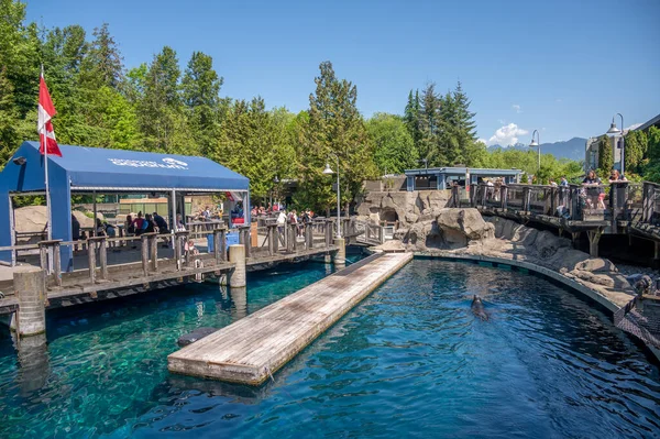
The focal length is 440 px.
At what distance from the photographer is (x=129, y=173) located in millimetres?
13875

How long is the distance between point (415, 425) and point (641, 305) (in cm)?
555

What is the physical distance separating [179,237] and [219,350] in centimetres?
583

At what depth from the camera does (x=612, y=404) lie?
7891 millimetres

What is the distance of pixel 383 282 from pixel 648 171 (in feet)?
78.2

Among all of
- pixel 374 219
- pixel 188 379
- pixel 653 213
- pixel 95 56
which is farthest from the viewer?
pixel 95 56

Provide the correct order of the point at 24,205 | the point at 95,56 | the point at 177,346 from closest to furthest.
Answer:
the point at 177,346
the point at 24,205
the point at 95,56

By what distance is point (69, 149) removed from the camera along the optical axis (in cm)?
1415

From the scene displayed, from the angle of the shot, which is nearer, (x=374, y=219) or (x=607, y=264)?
(x=607, y=264)

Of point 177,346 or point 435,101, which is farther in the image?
point 435,101

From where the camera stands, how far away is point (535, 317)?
13242 millimetres

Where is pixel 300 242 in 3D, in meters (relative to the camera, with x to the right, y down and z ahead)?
(-1.37, 1.09, 20.89)

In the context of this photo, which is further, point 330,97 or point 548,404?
point 330,97

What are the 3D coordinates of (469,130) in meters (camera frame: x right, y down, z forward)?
(16.03, -10.26, 51.16)

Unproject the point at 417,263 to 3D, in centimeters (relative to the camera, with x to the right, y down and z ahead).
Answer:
(472, 238, 2398)

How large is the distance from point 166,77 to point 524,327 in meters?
48.5

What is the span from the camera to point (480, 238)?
2469 cm

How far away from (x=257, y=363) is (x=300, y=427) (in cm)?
167

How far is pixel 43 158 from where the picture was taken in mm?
12781

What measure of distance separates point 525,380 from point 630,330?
281 cm

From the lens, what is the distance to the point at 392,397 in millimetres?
8234

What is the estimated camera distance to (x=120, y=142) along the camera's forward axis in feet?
119

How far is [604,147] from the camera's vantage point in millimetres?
35562
